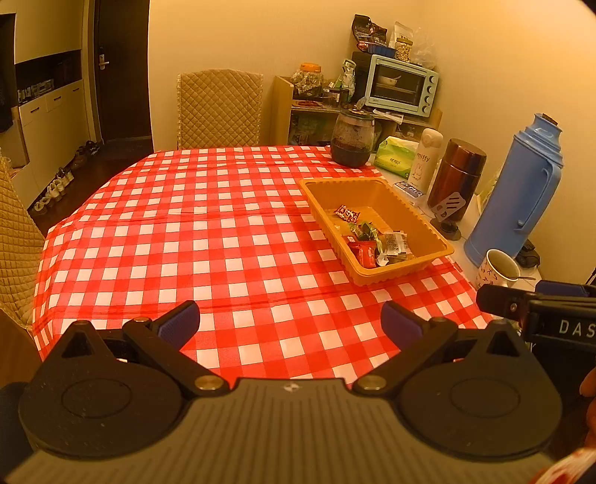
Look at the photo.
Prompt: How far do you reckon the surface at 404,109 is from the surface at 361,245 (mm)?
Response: 1253 mm

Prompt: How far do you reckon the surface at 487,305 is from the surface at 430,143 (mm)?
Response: 621 mm

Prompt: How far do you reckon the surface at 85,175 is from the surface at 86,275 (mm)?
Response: 2424 mm

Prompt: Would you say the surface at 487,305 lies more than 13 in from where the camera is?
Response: No

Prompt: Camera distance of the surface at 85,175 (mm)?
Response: 2088 mm

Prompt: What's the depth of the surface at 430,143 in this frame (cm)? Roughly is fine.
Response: 64 cm

